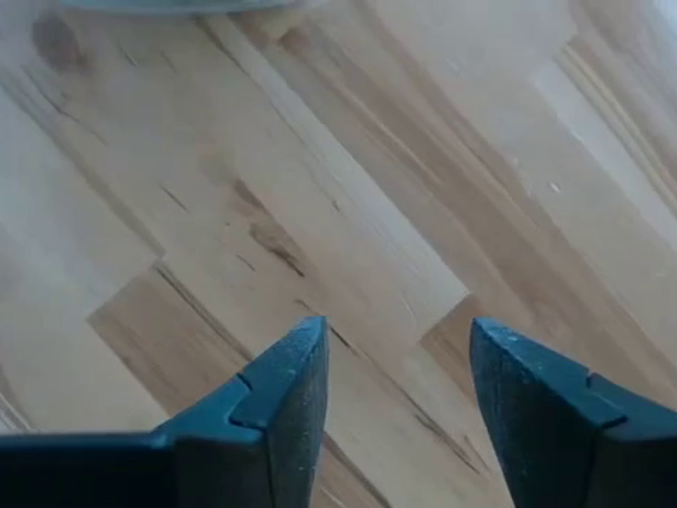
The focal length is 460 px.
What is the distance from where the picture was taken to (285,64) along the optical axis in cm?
20.9

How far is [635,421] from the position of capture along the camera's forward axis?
0.058m

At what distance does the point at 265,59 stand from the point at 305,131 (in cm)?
3.8

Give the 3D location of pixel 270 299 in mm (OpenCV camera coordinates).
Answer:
(-29, 20, 200)

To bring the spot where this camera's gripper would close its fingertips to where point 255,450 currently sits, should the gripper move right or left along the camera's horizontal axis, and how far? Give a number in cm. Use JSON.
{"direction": "left", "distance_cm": 2.6}

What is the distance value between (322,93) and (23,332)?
163mm

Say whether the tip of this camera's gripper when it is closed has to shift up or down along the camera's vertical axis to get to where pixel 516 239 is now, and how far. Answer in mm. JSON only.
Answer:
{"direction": "up", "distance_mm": 25}

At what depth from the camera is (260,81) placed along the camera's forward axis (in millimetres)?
208

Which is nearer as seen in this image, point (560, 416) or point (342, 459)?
point (560, 416)

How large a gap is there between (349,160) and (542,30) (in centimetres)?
11.4

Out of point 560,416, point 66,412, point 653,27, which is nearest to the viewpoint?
point 560,416

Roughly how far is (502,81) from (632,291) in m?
0.115

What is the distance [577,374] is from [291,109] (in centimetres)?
17.0

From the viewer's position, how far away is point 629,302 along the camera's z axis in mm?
205

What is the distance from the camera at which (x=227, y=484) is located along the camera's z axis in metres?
0.049

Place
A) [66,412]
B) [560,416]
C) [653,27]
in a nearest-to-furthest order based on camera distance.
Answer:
[560,416] < [66,412] < [653,27]

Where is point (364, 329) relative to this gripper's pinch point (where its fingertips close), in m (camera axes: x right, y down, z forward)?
(-0.005, 0.014, 0.092)

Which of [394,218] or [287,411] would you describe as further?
[394,218]

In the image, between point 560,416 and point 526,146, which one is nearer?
point 560,416

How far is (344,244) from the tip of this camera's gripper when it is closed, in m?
0.098

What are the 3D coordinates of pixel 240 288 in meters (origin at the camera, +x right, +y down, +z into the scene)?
(-0.042, 0.015, 0.200)

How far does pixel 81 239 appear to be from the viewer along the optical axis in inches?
7.87

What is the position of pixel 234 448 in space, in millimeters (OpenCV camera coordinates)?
(-11, 21, 51)

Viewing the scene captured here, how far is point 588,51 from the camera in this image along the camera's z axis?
214 millimetres

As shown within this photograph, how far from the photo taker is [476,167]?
20.8 centimetres

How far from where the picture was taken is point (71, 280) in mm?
199

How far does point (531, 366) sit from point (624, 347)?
0.162 metres
